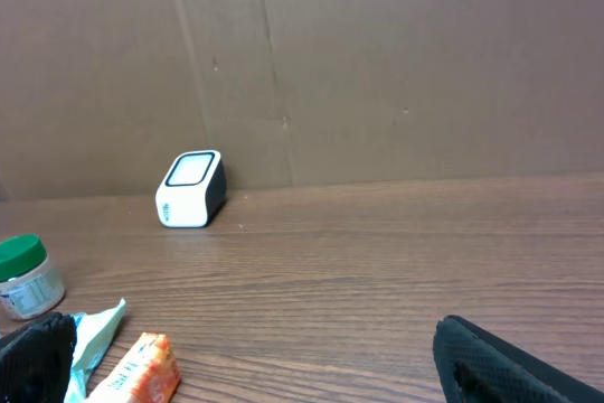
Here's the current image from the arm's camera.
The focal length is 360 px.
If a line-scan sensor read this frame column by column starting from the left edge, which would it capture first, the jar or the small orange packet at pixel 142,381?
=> the jar
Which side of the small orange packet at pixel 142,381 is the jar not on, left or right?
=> right
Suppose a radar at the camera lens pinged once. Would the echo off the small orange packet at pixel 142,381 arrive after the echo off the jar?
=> no
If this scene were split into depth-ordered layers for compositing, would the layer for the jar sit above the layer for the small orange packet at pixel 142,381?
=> no
